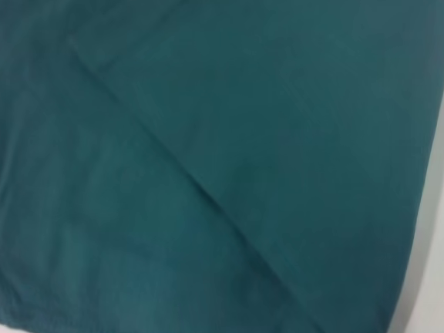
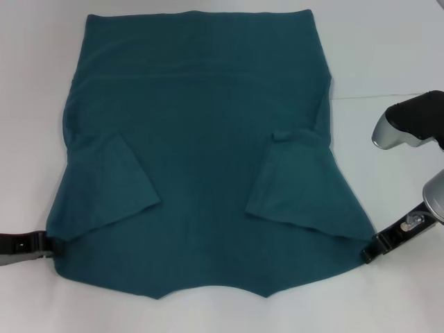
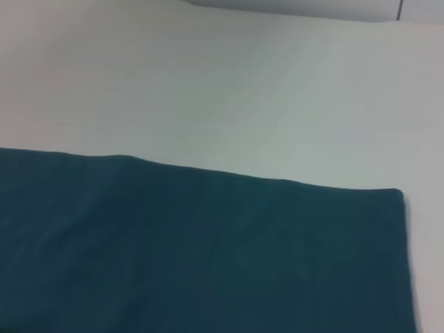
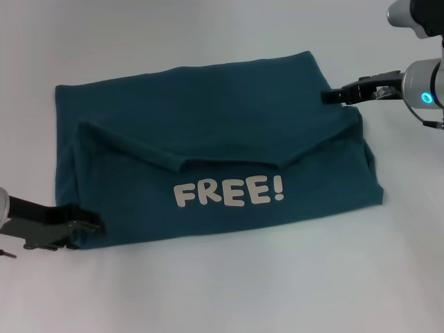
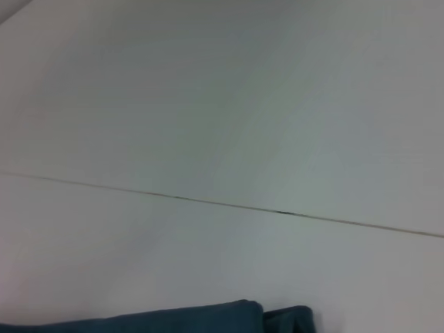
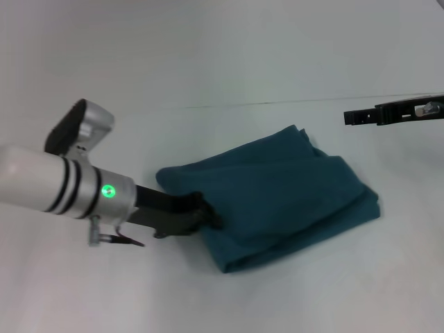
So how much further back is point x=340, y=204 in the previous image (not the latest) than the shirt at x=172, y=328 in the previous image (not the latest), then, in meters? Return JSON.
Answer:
{"value_m": 0.067}
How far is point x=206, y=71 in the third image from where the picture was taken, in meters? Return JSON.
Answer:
{"value_m": 0.630}
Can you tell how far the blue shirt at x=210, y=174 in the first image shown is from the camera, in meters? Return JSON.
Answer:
{"value_m": 0.210}
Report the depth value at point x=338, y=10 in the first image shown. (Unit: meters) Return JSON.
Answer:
{"value_m": 0.222}
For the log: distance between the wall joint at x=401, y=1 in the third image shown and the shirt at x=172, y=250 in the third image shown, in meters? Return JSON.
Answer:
{"value_m": 0.523}
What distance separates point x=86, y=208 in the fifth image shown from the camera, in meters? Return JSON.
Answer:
{"value_m": 0.485}
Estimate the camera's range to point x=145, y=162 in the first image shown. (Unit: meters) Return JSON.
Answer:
{"value_m": 0.216}
